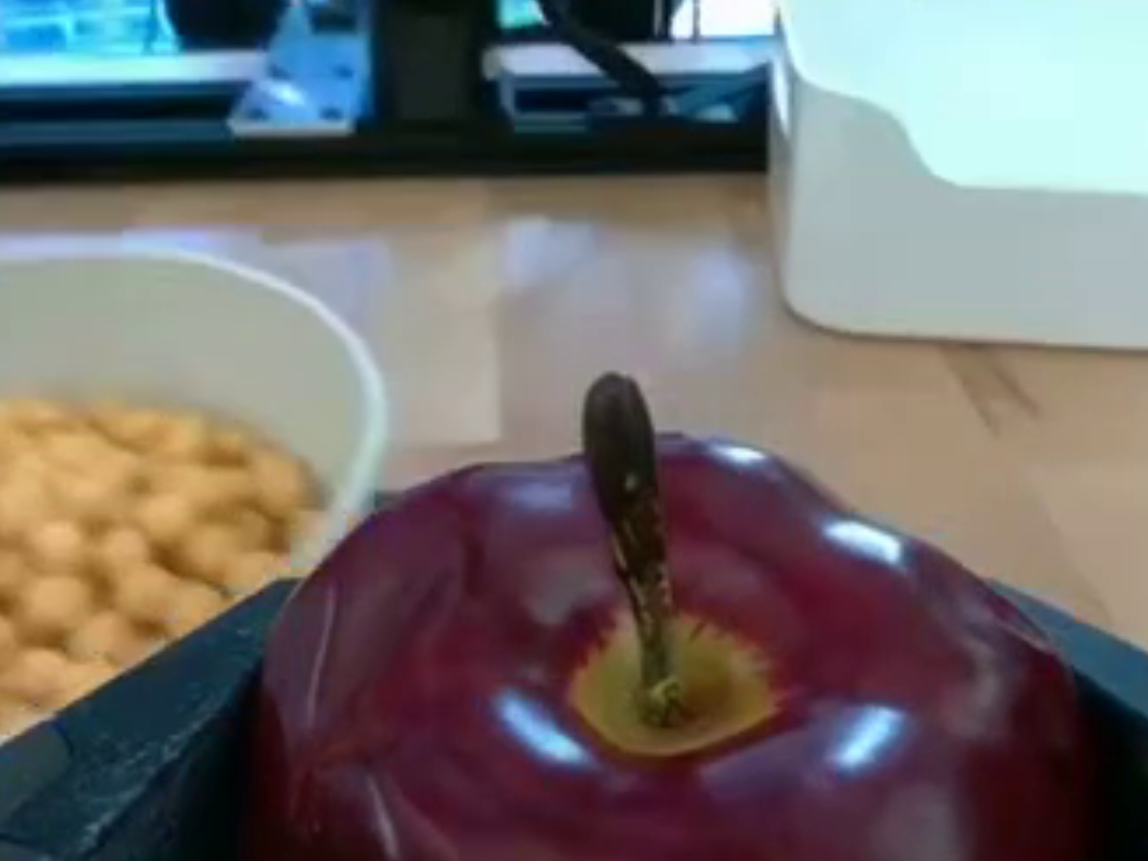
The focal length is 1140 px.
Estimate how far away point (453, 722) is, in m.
0.075
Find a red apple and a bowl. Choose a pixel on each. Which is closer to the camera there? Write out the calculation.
Red apple: at (673, 803), depth ≈ 6.9 cm
Bowl: at (169, 327), depth ≈ 25.7 cm
Compare the depths: 6.9 < 25.7
Closer to the camera: red apple
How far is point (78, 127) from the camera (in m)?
0.480
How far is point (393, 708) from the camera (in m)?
0.077
